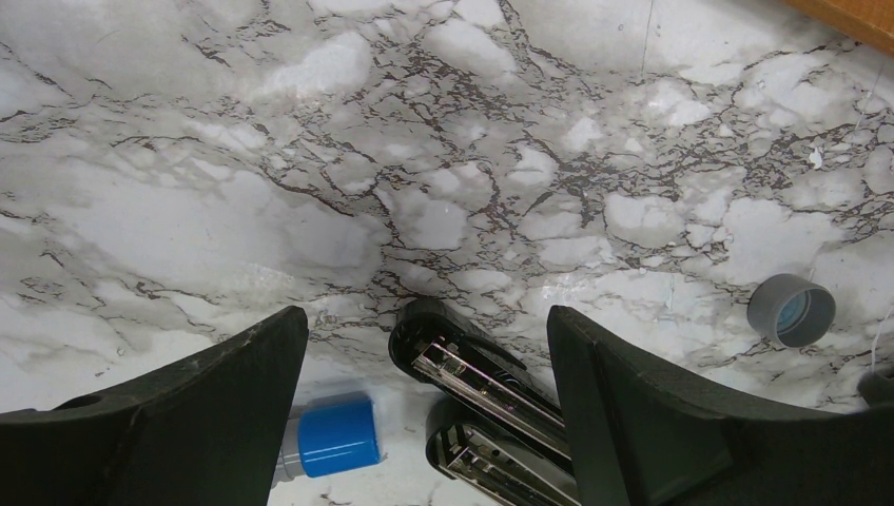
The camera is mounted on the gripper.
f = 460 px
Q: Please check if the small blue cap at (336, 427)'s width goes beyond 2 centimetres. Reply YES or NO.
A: YES.
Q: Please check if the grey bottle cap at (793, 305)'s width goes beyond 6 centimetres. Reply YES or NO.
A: NO.
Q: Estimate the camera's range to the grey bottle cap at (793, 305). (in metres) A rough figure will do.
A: Estimated at 0.22 metres.
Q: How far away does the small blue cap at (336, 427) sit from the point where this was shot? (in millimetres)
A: 189 millimetres, roughly.
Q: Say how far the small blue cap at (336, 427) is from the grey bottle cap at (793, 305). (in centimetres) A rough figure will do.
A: Roughly 22 centimetres in a straight line.
